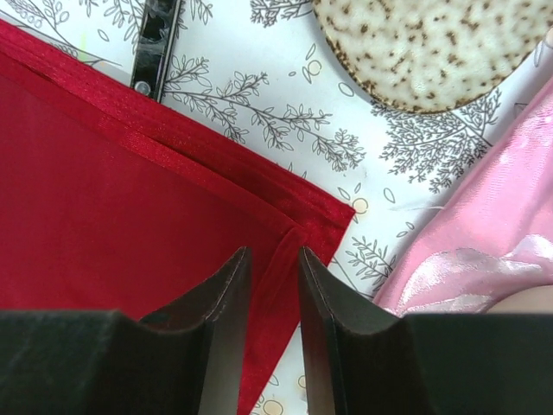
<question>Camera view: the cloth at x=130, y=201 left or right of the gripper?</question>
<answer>left</answer>
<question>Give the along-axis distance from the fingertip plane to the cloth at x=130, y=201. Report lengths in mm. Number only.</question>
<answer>22</answer>
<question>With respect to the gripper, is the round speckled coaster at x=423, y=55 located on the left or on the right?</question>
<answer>right</answer>
